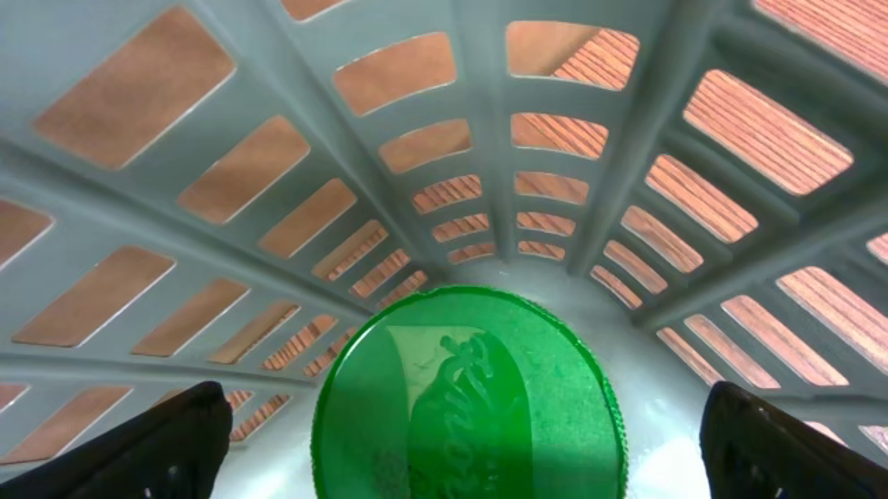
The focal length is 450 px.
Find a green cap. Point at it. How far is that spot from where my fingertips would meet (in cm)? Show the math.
Where the fingertips would meet: at (441, 410), depth ≈ 9.5 cm
Green cap: at (466, 410), depth ≈ 9.7 cm
Forward = object depth - fingertip depth = 9.7 - 9.5 = 0.2 cm
Right of the fingertips ≈ 0.5 cm
Down from the fingertips ≈ 0.1 cm
Straight-line distance = √(forward² + right² + down²) = √(0.2² + 0.5² + 0.1²) = 0.5 cm
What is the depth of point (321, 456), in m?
0.100
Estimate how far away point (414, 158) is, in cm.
10.7
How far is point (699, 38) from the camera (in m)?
0.063
